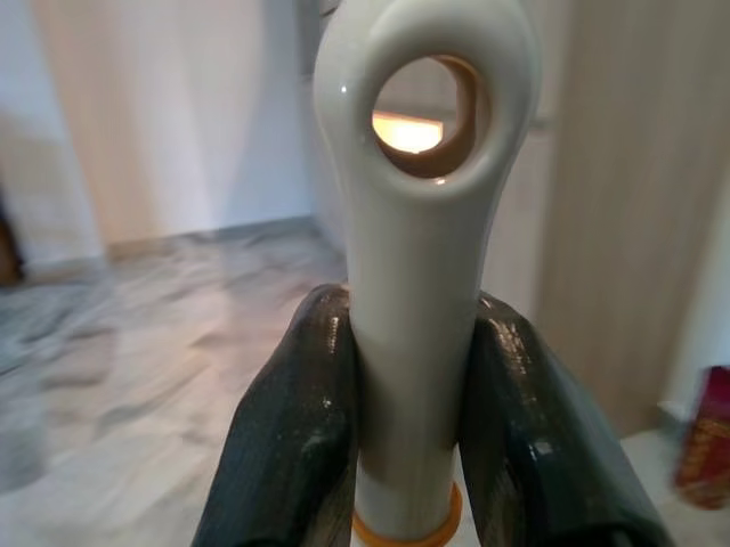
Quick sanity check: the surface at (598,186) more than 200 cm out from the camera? no
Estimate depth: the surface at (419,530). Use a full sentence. The depth of the surface at (419,530) is 9.3 cm.
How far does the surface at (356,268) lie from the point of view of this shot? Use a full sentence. The distance between the lens and the surface at (356,268) is 7.1 cm.
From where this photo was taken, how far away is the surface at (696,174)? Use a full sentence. The camera sees the surface at (696,174) at a depth of 85.2 cm.
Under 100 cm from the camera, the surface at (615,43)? yes
